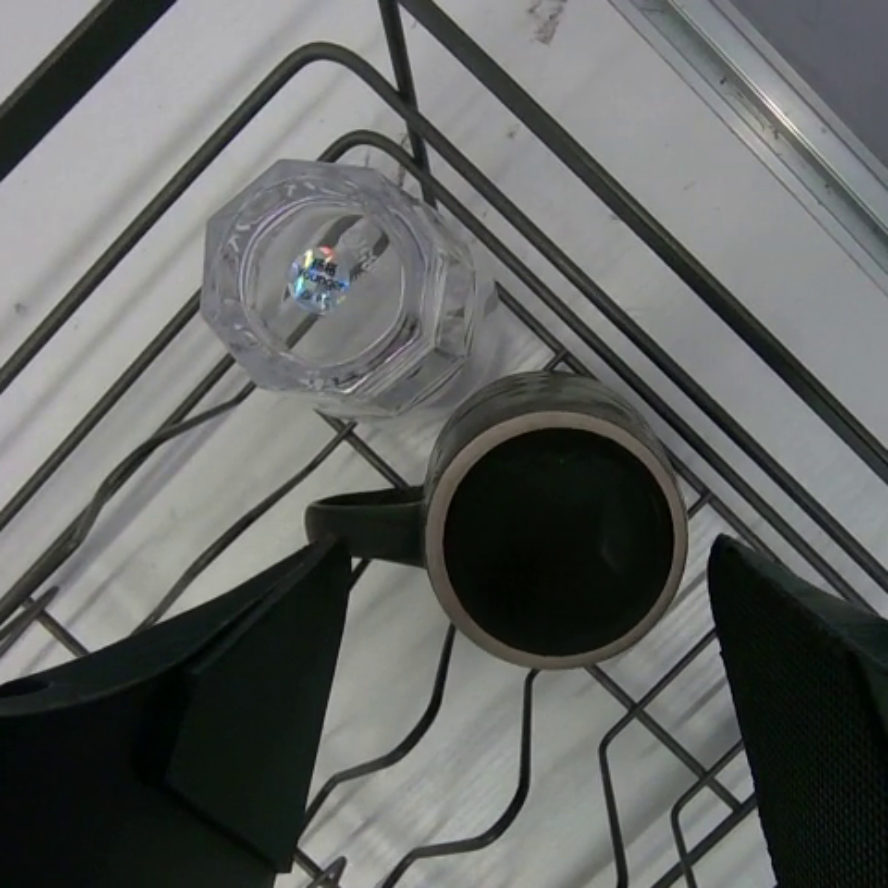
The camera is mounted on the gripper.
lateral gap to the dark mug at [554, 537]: 0.6 centimeters to the right
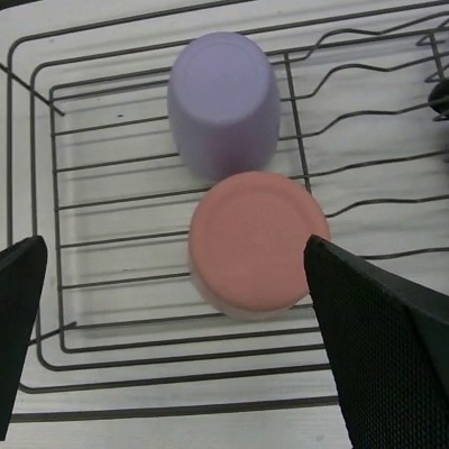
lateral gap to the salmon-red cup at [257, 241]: 3.6 centimeters to the right
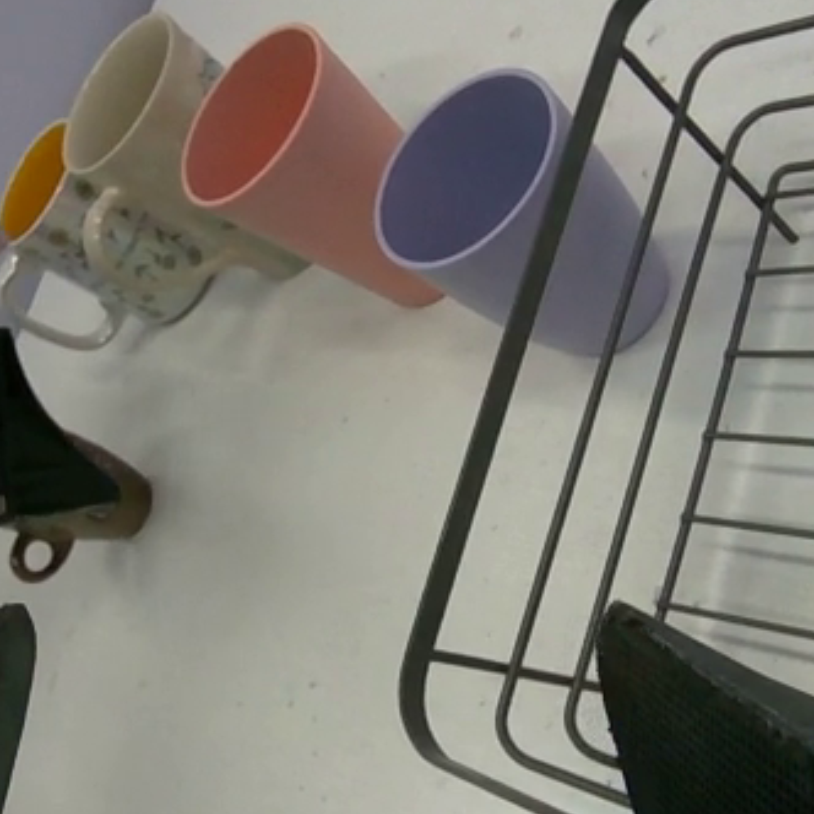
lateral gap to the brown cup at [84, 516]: 12.3 centimeters to the left
